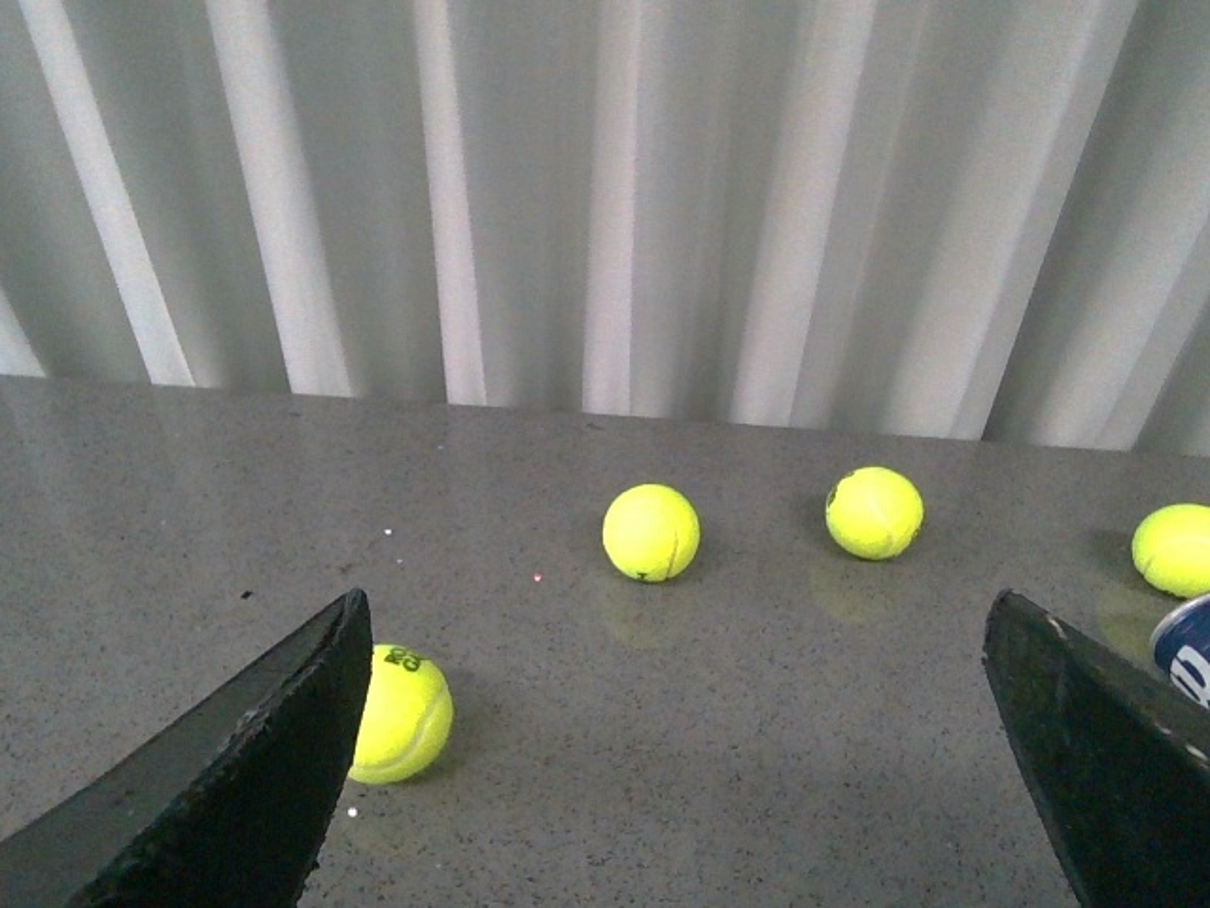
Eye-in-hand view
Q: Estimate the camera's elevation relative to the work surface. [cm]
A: It's 34.5 cm up.
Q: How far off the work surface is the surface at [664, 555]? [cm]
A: Its height is 3.3 cm.
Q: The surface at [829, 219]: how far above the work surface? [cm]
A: It's 20.4 cm up.
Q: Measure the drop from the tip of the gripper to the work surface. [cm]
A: The tips are 27.5 cm up.
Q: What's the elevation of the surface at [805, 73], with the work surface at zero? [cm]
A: Its height is 31.3 cm.
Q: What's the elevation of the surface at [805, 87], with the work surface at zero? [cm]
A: Its height is 30.3 cm.
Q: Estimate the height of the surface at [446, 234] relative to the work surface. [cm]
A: Its height is 17.3 cm.
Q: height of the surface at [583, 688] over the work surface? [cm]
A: It's 0.0 cm up.
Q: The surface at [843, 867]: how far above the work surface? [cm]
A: It's 0.0 cm up.
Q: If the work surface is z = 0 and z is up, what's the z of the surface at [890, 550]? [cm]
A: It's 1.8 cm up.
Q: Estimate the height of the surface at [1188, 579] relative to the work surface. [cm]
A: Its height is 2.2 cm.
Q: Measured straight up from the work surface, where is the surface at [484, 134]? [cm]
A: Its height is 25.5 cm.
